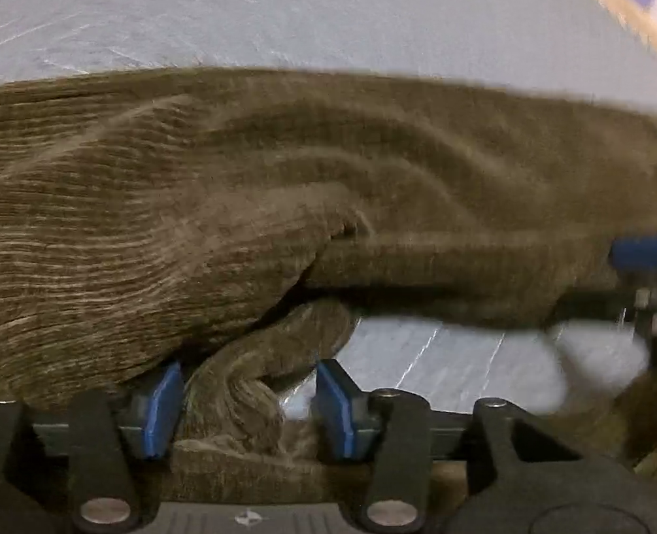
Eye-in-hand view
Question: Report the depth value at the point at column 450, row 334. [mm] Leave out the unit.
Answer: 222

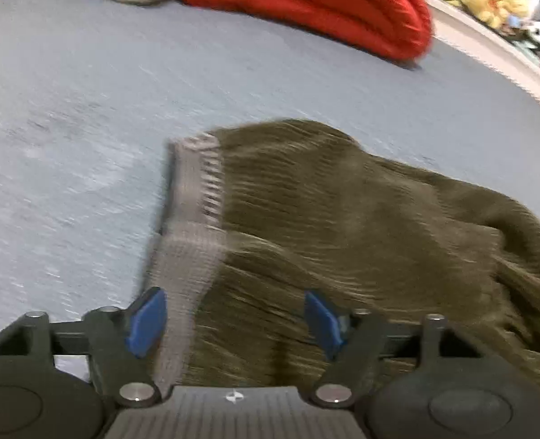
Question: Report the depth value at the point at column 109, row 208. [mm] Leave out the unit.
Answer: 268

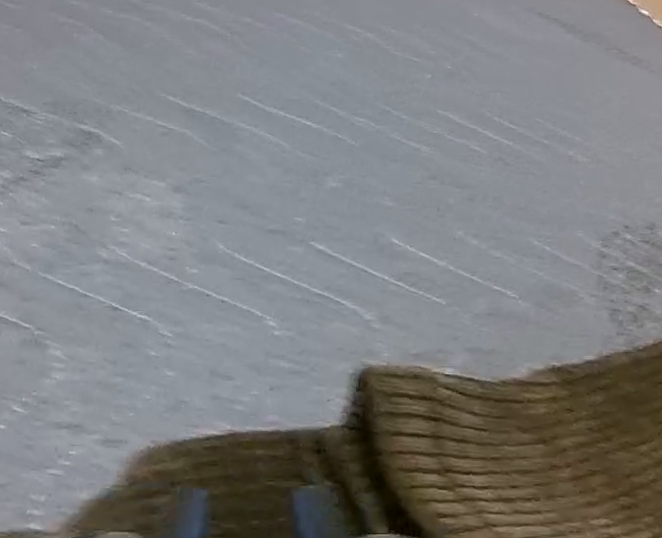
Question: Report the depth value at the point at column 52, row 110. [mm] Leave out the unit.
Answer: 442

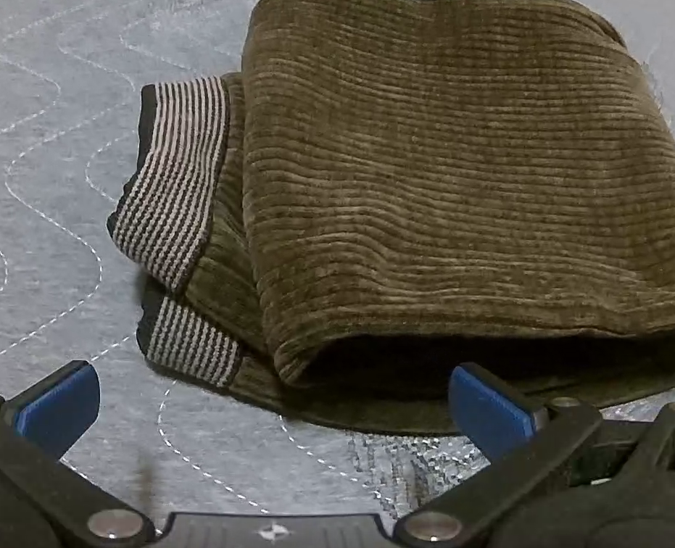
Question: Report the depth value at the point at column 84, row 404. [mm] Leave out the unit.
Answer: 119

